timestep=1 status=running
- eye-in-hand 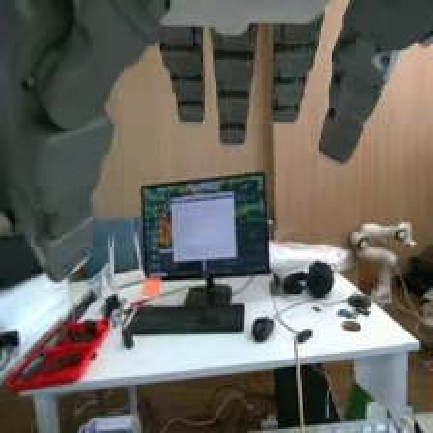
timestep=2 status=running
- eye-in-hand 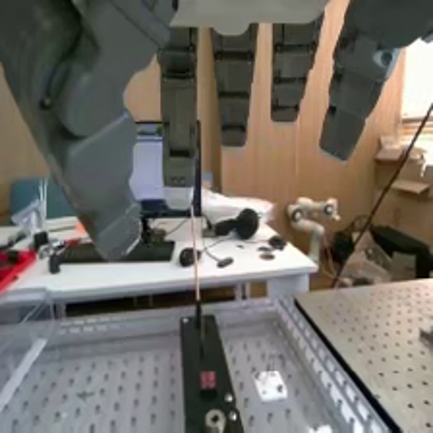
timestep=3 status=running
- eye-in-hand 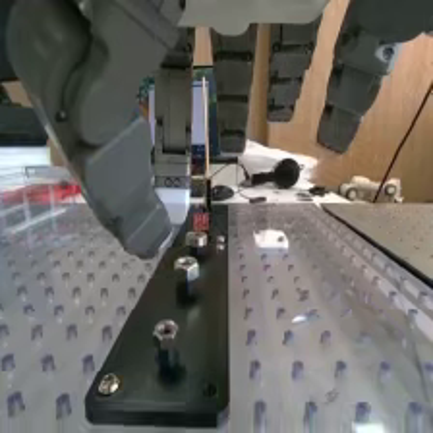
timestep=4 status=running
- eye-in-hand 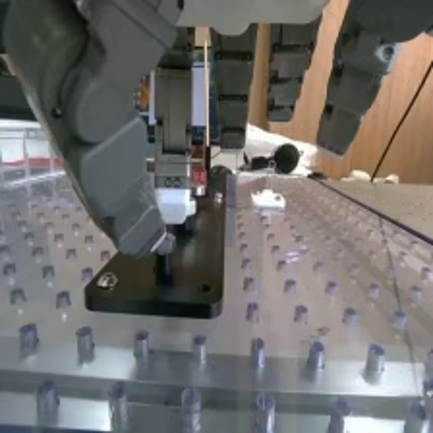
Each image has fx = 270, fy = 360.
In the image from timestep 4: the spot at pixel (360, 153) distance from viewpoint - 9.4 feet
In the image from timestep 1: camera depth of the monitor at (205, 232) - 3.8 feet
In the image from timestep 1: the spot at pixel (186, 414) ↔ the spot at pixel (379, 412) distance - 3.5 feet
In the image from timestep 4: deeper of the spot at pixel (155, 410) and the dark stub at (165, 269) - the dark stub at (165, 269)
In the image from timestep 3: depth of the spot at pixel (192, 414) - 0.4 feet
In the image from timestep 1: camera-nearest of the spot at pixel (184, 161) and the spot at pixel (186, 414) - the spot at pixel (186, 414)
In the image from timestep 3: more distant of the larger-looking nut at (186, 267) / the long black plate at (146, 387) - the larger-looking nut
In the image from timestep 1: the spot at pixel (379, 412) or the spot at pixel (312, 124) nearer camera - the spot at pixel (379, 412)
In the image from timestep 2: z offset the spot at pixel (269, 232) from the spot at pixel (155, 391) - 3.0 feet
